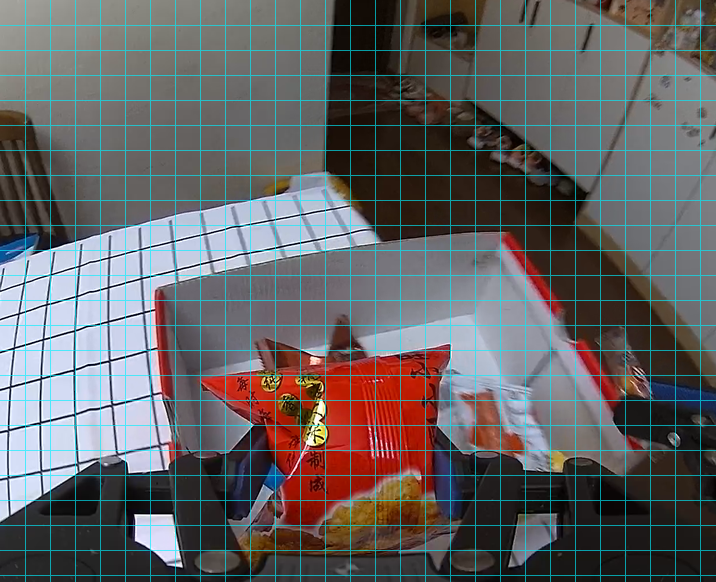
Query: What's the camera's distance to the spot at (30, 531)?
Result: 5 cm
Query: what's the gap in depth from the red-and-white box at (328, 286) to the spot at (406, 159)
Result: 175 cm
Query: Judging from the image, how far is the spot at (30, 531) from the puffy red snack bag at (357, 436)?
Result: 9 cm
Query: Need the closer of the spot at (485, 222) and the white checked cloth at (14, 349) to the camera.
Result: the white checked cloth at (14, 349)
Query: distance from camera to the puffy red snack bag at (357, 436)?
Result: 12 cm
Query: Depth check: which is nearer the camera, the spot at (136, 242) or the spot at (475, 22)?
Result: the spot at (136, 242)
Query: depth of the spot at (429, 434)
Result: 13 cm
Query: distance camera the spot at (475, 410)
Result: 28 cm
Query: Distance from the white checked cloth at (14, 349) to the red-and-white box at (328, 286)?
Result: 33 cm
